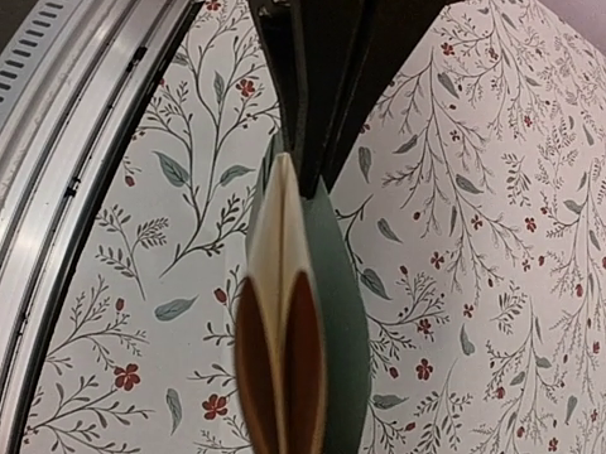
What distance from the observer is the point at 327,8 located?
0.103m

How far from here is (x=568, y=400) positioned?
379 millimetres

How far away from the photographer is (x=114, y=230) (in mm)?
277

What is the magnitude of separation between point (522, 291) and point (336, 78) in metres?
0.355

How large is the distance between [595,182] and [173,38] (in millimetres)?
519

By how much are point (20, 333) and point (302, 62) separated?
256 mm

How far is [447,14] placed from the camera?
445 mm

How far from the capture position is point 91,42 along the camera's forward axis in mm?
299

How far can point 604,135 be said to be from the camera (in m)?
0.508

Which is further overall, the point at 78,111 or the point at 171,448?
the point at 78,111

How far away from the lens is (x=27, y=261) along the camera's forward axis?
0.251 metres

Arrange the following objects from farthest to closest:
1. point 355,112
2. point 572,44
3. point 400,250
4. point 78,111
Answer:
point 572,44 → point 400,250 → point 78,111 → point 355,112

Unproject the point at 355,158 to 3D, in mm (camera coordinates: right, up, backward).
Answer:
(44, 57, -353)

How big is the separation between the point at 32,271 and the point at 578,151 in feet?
1.955

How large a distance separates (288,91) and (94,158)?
0.668 ft

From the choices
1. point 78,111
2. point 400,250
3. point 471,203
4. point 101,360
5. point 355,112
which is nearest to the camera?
point 355,112

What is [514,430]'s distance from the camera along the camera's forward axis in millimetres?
347

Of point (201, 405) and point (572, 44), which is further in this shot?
point (572, 44)

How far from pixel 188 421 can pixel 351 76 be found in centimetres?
24.6

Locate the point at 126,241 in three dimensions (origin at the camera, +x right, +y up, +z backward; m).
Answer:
(-0.121, -0.010, -0.278)

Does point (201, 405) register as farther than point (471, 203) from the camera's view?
No

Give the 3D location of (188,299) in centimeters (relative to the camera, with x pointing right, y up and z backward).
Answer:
(-7.8, -5.0, -28.4)

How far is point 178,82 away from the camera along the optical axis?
0.317 m
